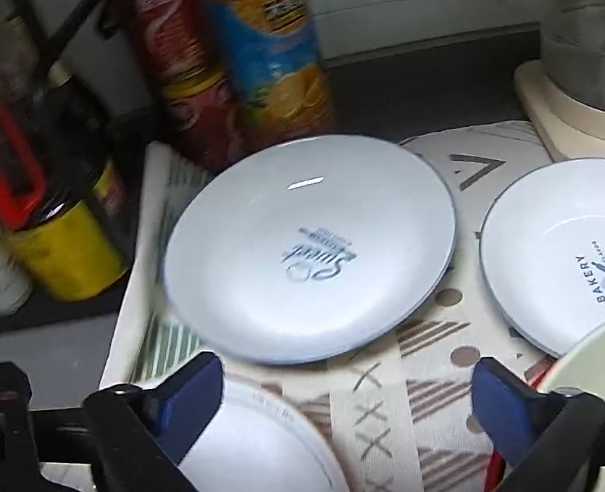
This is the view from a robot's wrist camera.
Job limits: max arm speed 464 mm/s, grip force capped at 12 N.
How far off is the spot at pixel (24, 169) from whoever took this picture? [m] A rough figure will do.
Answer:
Roughly 0.34 metres.
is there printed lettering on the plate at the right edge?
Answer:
Yes, the plate at the right edge has lettering printed on it.
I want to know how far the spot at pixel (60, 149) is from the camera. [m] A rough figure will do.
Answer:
About 0.30 metres from the camera.
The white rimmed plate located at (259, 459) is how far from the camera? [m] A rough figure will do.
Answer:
The depth is 0.29 metres.
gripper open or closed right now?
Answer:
It's open.
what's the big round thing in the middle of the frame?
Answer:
It's a white plate with a blue rim.
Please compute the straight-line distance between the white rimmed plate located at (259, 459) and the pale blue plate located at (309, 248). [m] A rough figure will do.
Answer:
They're about 0.17 metres apart.
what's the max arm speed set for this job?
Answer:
464 mm/s
